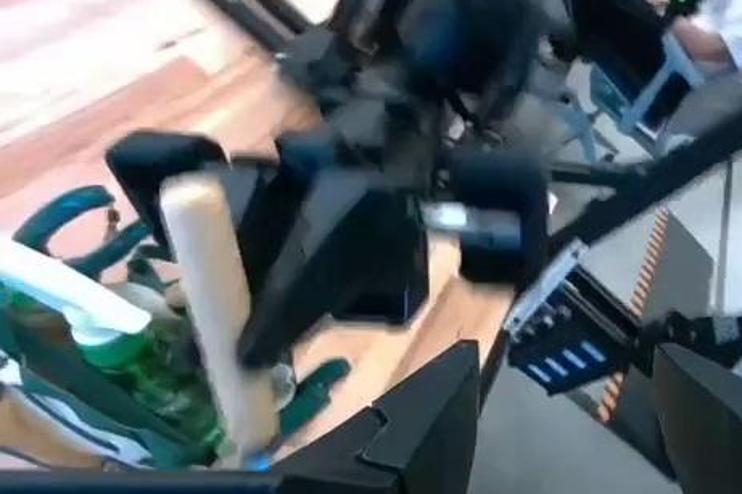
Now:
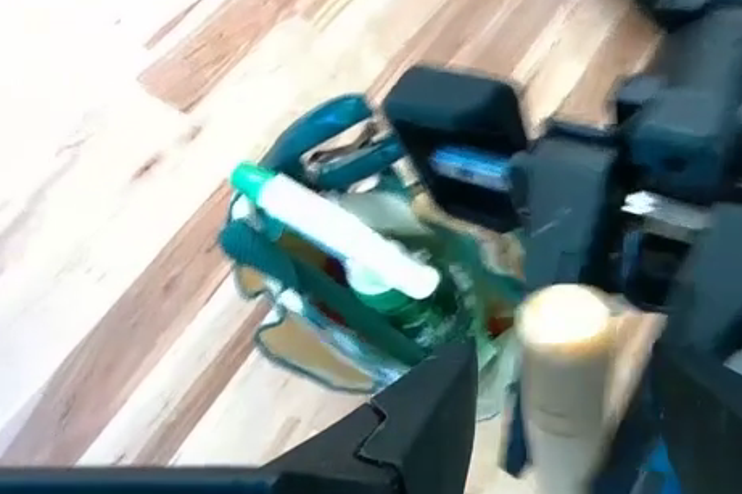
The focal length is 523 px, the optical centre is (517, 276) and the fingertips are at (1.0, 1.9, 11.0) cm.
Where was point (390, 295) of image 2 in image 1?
[116, 343]
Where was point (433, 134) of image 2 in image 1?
[153, 173]
